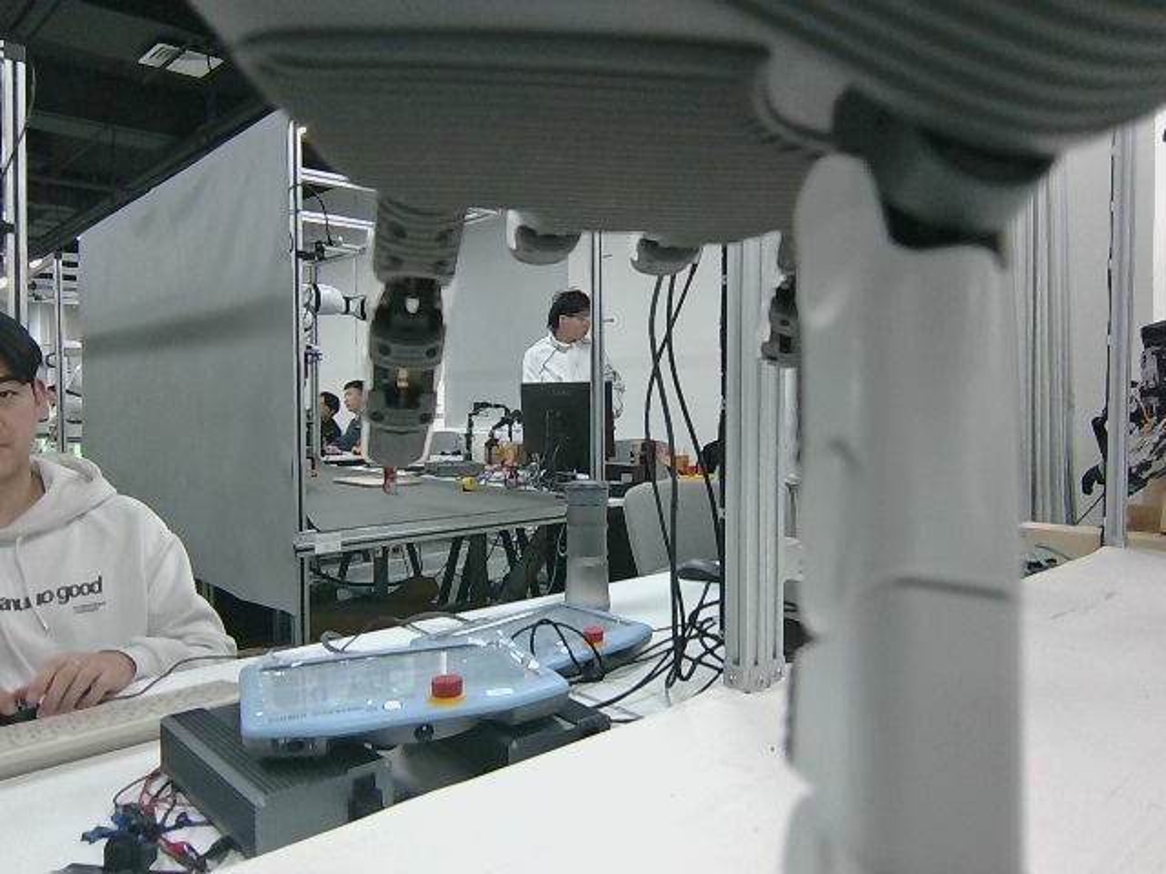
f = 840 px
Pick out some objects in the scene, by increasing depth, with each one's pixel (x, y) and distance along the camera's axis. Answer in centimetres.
white keyboard: [31, 745], 87.0 cm
clear plastic bottle: [585, 552], 147.4 cm

